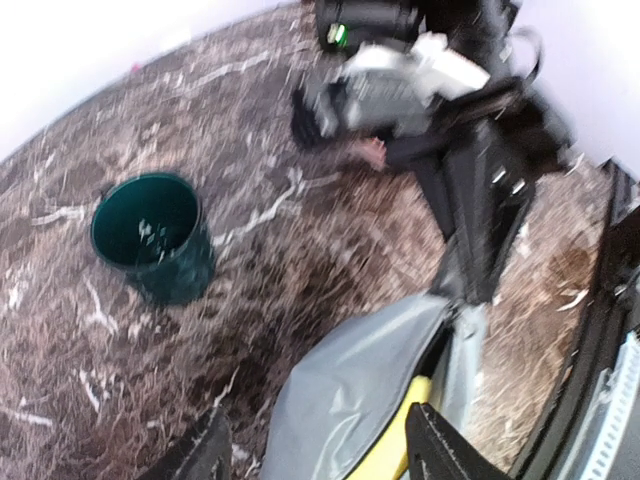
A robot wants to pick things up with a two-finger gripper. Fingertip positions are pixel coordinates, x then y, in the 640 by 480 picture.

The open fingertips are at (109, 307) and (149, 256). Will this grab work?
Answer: Yes

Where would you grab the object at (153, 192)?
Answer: [[132, 299], [218, 219]]

